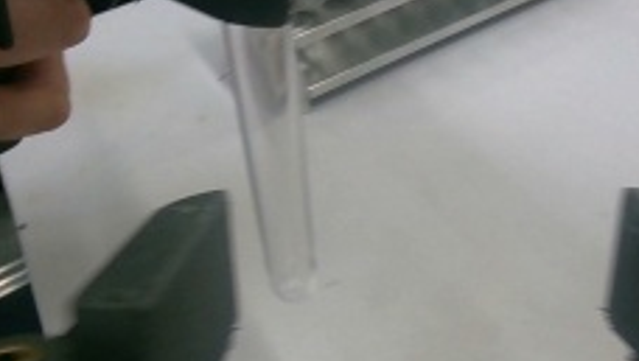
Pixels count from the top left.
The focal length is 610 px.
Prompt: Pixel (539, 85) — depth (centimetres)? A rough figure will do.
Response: Roughly 31 centimetres.

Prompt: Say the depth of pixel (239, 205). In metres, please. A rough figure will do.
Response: About 0.28 metres from the camera.

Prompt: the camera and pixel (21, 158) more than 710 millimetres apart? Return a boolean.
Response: false

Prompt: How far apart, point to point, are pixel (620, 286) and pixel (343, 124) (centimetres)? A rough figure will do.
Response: Around 23 centimetres, point to point.

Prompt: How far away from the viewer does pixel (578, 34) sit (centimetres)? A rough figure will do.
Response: It's about 34 centimetres away.

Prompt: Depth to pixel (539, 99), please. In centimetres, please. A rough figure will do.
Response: It's about 30 centimetres away.

